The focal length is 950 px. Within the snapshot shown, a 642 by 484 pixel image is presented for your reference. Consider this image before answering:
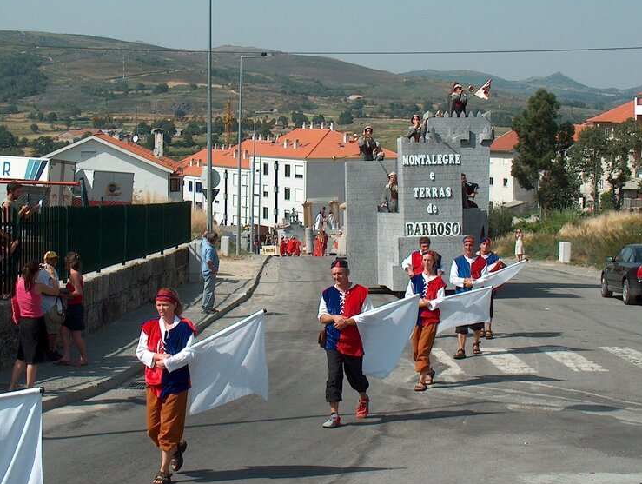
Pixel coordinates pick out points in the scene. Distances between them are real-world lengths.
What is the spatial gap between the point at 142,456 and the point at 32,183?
66.7 ft

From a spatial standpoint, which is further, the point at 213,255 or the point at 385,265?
the point at 385,265

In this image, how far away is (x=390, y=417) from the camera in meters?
10.7

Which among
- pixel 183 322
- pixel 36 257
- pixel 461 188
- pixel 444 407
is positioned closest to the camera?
pixel 183 322

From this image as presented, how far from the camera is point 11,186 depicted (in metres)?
15.2

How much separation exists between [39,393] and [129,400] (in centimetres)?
583

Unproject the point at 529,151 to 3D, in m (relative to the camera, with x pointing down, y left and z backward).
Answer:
(-7.55, -17.38, -80.31)

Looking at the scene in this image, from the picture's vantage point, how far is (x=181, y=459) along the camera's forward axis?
8013mm

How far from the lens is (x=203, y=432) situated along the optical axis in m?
9.86

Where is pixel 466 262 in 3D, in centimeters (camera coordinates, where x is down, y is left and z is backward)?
(32, -226, -1501)

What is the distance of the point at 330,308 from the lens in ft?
33.3

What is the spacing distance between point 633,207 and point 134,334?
60.1 meters

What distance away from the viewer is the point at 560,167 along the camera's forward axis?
255 ft

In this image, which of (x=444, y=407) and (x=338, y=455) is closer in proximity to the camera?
(x=338, y=455)

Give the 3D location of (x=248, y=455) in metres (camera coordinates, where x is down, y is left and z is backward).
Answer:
(1.96, 0.67, -8.80)

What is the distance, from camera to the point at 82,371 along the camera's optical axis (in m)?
13.0

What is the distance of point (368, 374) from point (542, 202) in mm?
71312

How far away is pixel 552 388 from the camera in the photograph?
12.6 meters

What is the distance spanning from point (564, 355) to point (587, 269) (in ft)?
74.0

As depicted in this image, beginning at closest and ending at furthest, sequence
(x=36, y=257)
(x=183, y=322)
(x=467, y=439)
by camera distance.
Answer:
1. (x=183, y=322)
2. (x=467, y=439)
3. (x=36, y=257)

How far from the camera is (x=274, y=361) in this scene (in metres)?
14.8

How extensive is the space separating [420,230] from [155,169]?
5620 centimetres

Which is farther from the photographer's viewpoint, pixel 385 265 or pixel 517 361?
pixel 385 265
